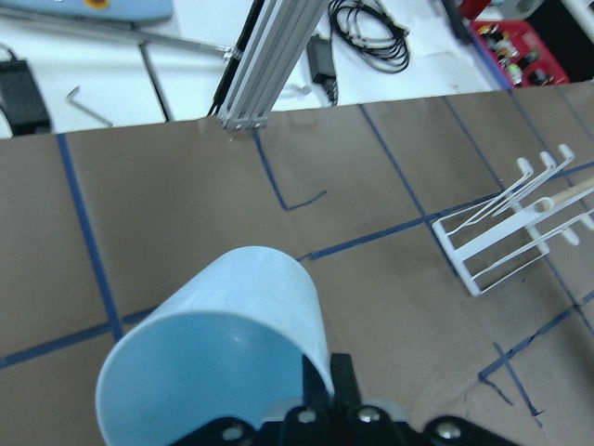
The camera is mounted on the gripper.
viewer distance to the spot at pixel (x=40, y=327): 43.7 centimetres.
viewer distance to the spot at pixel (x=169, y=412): 16.5 centimetres.
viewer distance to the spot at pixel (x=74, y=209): 53.5 centimetres.
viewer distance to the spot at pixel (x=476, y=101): 101.0 centimetres.
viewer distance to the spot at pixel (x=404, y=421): 12.0 centimetres.
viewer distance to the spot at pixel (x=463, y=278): 71.9 centimetres.
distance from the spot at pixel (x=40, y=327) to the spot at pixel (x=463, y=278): 60.7 centimetres.
